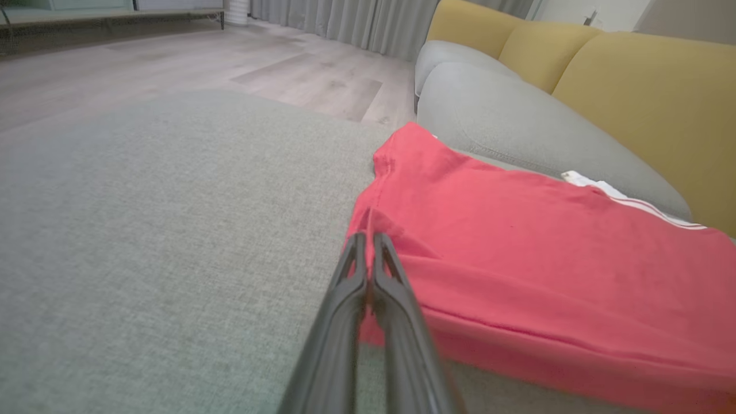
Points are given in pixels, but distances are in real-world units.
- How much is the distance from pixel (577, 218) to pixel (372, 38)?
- I'd say 3.494 meters.
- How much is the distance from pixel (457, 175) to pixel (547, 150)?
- I'd say 0.394 meters.
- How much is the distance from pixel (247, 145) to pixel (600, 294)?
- I'd say 0.300 meters.
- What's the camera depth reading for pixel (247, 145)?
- Looks like 0.252 meters.
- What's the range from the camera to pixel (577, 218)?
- Close to 0.265 meters.
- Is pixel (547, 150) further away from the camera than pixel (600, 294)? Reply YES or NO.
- YES.
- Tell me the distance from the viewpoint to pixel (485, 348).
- Estimated at 0.129 meters.
